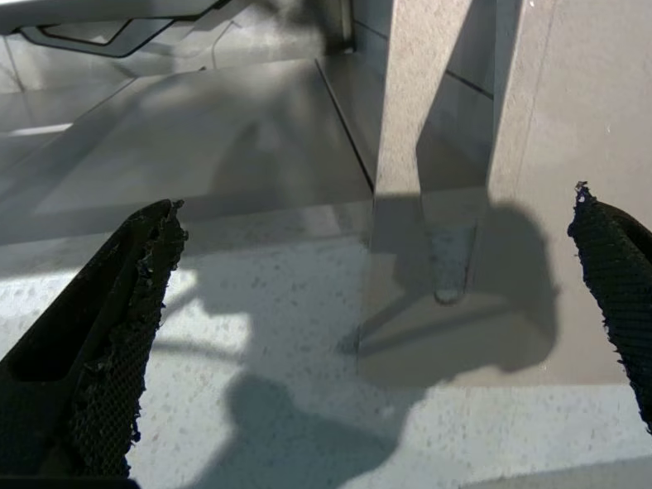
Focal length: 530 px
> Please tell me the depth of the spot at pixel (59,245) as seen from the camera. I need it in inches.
10.3 inches
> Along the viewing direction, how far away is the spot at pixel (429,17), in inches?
7.9 inches
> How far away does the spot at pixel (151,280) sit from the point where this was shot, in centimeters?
10.6 centimeters
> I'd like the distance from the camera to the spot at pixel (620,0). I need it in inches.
7.8 inches
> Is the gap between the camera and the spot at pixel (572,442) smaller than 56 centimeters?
yes
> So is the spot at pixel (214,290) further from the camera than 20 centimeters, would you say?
yes
